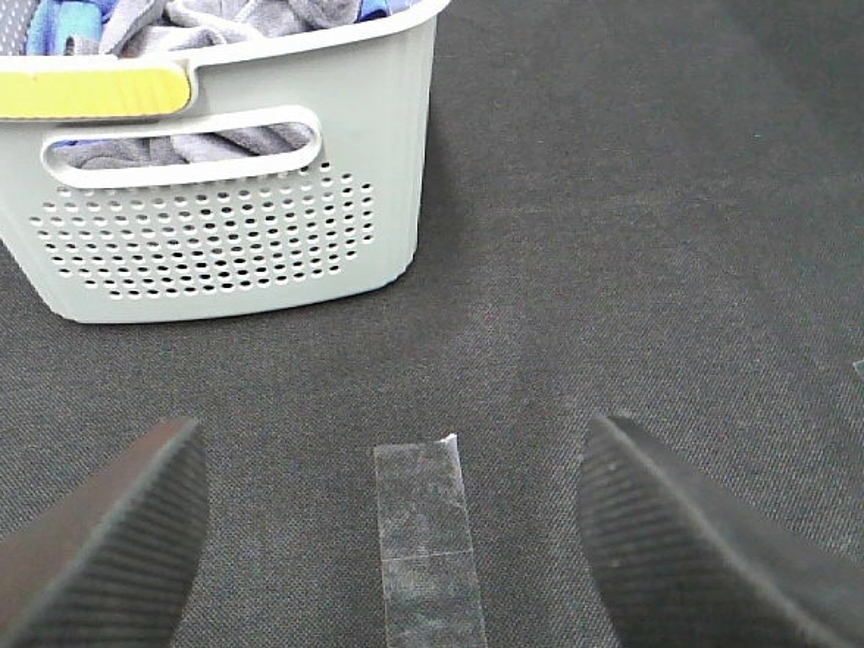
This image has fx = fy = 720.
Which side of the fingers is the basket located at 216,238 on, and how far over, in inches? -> Approximately 3.4 inches to the left.
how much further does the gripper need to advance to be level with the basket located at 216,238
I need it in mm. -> Around 258 millimeters to go.
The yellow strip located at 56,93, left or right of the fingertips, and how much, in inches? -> About 5.1 inches to the left, I think.
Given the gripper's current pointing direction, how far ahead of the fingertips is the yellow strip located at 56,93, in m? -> It's 0.195 meters.
